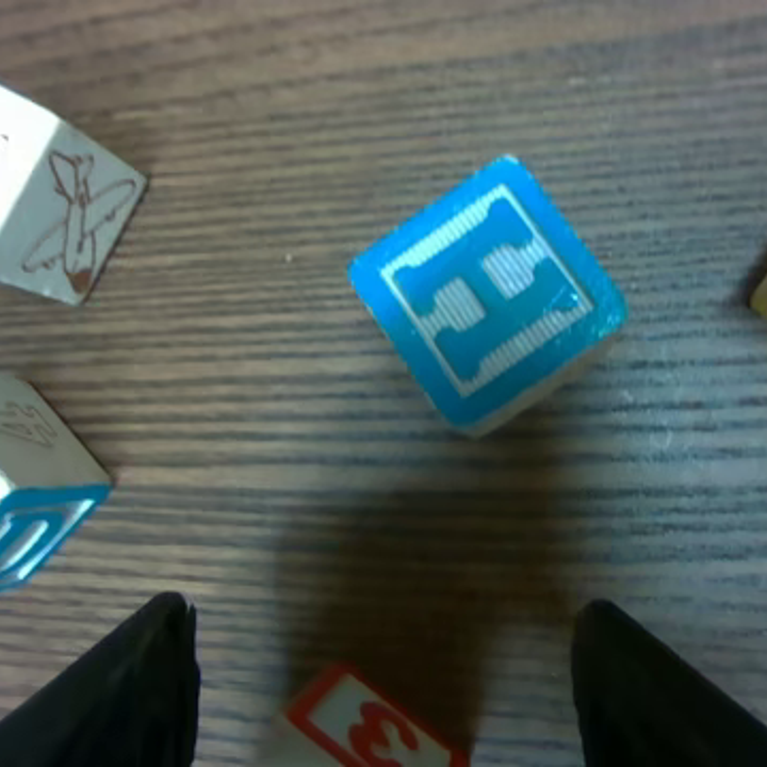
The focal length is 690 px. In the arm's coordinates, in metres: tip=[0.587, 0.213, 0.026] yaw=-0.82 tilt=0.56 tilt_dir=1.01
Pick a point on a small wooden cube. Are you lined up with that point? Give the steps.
Small wooden cube: at (11, 194)
Where the gripper would land: (429, 589)
Offset right in the picture: about -0.069 m
Offset up in the picture: about 0.070 m
Picture right, in the arm's axes = (cos(yaw), sin(yaw)) = (cos(-0.82), sin(-0.82)) = (0.682, -0.731)
Picture up, in the arm's axes = (-sin(yaw), cos(yaw)) = (0.731, 0.682)
Move = offset right * picture right + offset up * picture up = -0.069 * (0.682, -0.731) + 0.070 * (0.731, 0.682) = (0.004, 0.098) m
Target = tip + move = (0.587, 0.213) + (0.004, 0.098) = (0.591, 0.311) m
Distance to move = sqrt(0.004^2 + 0.098^2) = 0.098 m
Lined up (within 0.02 m)? 0.098 >= 0.02, so no
